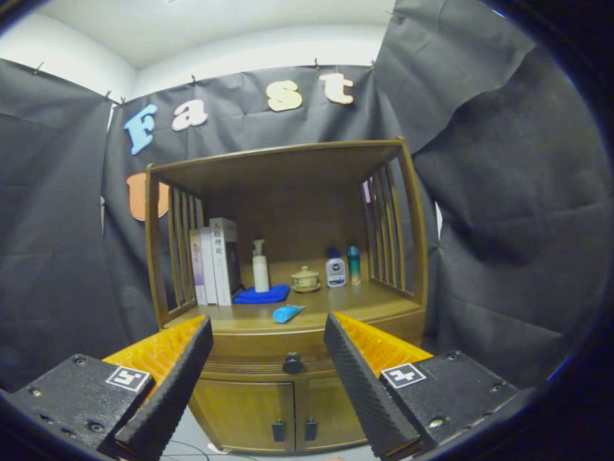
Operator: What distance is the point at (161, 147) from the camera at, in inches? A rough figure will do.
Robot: Roughly 43 in from the viewpoint.
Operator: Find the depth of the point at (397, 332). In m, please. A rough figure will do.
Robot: The point at (397, 332) sits about 0.49 m away.
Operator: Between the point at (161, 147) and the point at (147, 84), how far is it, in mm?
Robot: They're about 984 mm apart.
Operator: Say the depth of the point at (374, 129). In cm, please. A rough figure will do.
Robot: It's roughly 123 cm from the lens.
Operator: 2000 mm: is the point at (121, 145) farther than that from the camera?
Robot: No
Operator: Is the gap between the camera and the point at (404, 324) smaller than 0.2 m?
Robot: No
